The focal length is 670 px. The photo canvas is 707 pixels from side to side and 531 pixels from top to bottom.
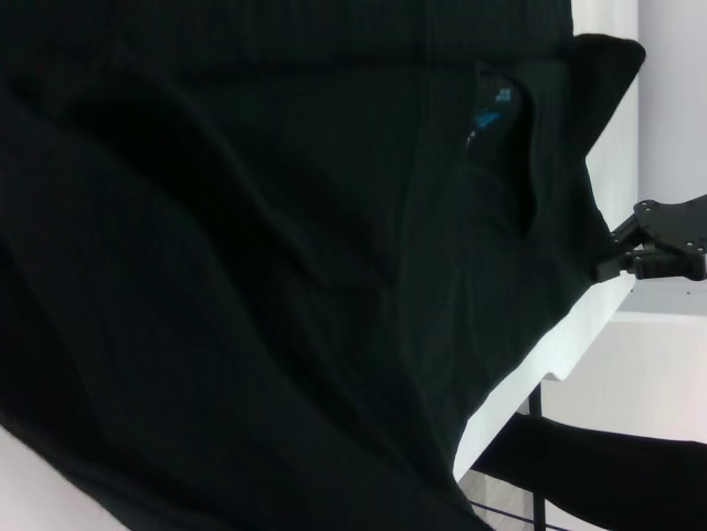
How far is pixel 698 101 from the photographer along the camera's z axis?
33.68 inches

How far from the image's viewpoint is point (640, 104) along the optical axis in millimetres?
887

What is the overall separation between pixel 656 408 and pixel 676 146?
1.793ft

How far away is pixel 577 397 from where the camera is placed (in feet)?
4.21

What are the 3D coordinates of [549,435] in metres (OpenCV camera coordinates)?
(0.256, 0.207, 0.852)

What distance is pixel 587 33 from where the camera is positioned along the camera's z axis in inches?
23.44

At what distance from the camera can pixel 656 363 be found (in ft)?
3.93

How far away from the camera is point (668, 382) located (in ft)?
3.92

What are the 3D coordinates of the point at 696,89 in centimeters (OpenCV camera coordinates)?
(44.0, -22.8, 85.3)

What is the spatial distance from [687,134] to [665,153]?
34mm

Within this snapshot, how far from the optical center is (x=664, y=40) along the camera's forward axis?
2.811 ft

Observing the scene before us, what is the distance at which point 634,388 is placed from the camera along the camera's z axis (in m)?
1.23

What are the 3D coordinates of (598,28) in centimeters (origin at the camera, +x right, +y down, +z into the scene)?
(23.9, -23.0, 64.4)

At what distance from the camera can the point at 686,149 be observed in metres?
0.88
